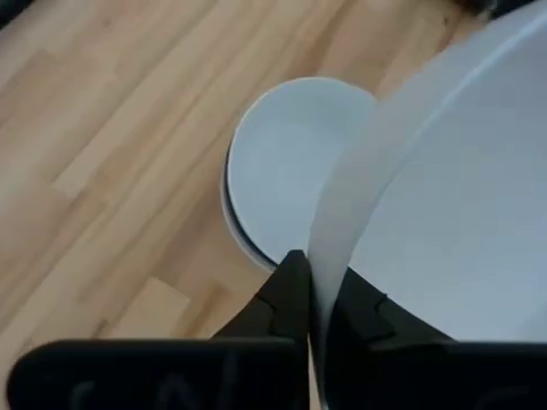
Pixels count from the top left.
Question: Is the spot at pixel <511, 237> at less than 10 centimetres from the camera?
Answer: No

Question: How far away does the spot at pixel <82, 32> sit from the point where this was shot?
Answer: 37.3 centimetres

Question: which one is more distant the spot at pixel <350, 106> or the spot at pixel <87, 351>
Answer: The spot at pixel <350, 106>

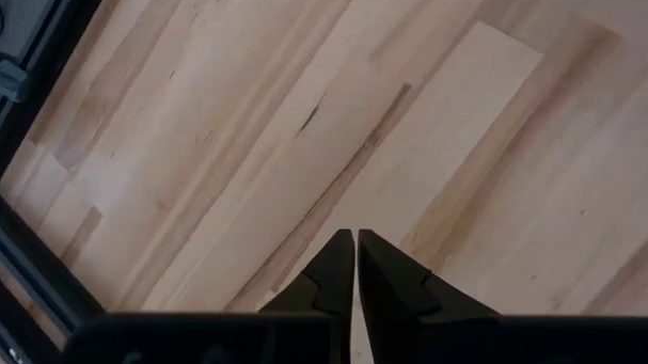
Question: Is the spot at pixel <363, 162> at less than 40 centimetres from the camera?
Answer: Yes

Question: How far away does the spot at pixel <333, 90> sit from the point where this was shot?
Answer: 22.3 centimetres

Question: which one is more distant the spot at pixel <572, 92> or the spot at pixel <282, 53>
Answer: The spot at pixel <282, 53>

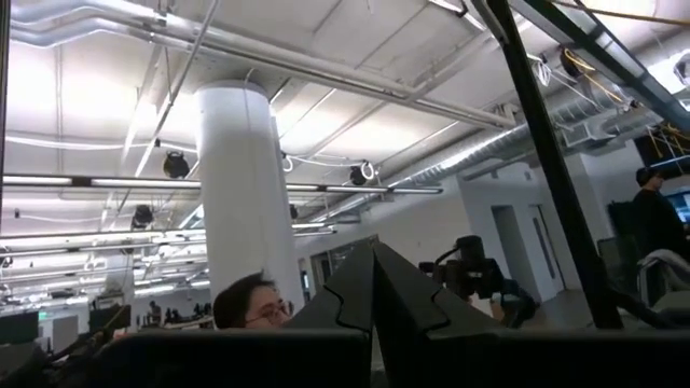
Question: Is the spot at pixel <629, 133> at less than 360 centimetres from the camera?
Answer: No

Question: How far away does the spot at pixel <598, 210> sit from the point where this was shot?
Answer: 521.7 centimetres

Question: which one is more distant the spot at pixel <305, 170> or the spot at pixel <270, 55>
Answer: The spot at pixel <305, 170>

